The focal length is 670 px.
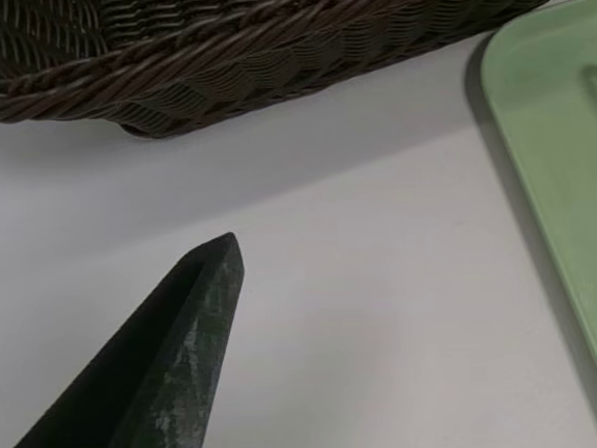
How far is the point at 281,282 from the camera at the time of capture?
0.322m

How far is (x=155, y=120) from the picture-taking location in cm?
33.4

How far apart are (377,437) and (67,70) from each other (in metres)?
0.186

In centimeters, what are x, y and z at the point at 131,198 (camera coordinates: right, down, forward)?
(-8.0, -1.2, 35.7)

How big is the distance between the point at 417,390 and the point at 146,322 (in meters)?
0.209

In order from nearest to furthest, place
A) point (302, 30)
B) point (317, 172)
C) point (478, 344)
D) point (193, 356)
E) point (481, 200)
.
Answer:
point (193, 356), point (302, 30), point (478, 344), point (481, 200), point (317, 172)

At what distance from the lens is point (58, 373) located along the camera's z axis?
33.2cm

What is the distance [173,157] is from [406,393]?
6.64 inches

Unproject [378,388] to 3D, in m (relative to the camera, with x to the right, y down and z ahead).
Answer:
(0.036, 0.073, 0.292)

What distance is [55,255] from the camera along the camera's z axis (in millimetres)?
356

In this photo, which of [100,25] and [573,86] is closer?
[573,86]

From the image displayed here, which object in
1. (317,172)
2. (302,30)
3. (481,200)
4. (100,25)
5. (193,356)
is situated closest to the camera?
(193,356)

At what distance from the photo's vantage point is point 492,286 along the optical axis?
0.971ft

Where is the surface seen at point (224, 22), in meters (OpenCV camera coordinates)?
(-0.024, -0.072, 0.256)

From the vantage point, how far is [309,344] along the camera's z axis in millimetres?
308

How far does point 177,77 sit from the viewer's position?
10.10 inches

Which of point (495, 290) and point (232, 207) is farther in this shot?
point (232, 207)

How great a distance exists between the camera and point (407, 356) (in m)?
0.294

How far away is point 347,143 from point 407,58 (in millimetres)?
56

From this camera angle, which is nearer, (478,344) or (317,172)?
(478,344)

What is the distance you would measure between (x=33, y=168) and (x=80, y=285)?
72mm

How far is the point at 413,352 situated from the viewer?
0.966 ft

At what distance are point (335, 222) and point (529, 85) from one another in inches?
4.66
